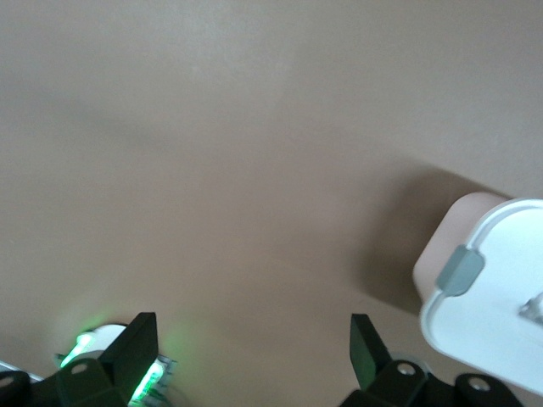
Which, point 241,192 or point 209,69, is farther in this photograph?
point 241,192

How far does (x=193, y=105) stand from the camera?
1.755ft

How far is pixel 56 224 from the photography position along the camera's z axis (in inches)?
24.55

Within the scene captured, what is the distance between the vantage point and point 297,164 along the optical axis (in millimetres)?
546

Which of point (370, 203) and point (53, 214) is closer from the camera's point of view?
point (370, 203)

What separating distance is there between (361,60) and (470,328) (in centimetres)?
40.8

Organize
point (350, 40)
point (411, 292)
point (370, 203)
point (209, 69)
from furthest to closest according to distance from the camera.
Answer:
point (411, 292), point (370, 203), point (209, 69), point (350, 40)

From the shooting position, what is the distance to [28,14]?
20.46 inches

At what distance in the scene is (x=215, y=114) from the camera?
536 mm

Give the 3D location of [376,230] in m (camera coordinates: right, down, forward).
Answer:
(0.176, 0.040, 0.565)

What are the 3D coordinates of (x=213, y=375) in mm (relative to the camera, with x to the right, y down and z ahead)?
(-129, 356, 691)

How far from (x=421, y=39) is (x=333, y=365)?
1.960 feet

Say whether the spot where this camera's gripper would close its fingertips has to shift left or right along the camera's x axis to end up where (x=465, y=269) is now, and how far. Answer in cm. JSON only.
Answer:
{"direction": "right", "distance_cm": 24.6}

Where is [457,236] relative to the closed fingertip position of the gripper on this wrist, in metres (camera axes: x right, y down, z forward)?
(0.264, -0.022, 0.288)

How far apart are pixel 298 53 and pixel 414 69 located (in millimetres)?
175

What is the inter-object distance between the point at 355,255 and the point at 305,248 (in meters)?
0.09

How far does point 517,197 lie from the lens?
52.5cm

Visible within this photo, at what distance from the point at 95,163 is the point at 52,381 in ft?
1.81

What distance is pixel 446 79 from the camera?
0.49m

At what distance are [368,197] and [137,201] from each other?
407 mm

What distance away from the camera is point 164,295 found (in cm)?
64.6

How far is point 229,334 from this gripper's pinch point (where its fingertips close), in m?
0.54

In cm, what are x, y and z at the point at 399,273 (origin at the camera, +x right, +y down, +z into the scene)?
(22.2, 11.8, 58.3)

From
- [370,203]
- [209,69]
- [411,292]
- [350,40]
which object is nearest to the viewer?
[350,40]

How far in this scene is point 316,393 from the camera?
677 mm

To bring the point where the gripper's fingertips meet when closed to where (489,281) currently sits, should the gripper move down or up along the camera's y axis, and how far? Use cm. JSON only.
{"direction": "down", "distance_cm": 3.2}

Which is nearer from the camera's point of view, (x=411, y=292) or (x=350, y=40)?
(x=350, y=40)
